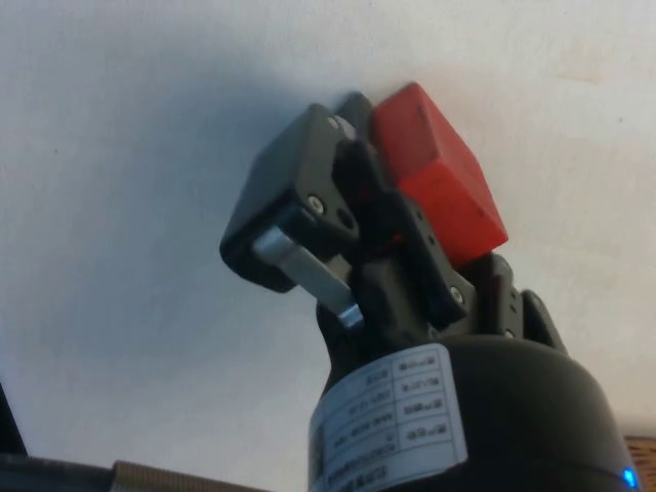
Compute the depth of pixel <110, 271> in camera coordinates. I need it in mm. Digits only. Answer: 295
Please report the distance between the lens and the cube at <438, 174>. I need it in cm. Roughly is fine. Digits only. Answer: 19
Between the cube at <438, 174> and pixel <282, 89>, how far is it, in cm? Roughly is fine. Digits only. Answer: 8
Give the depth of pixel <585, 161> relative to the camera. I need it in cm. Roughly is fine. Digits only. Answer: 26
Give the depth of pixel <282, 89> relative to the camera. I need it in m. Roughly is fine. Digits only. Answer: 0.23
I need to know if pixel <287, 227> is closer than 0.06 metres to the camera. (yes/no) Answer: no
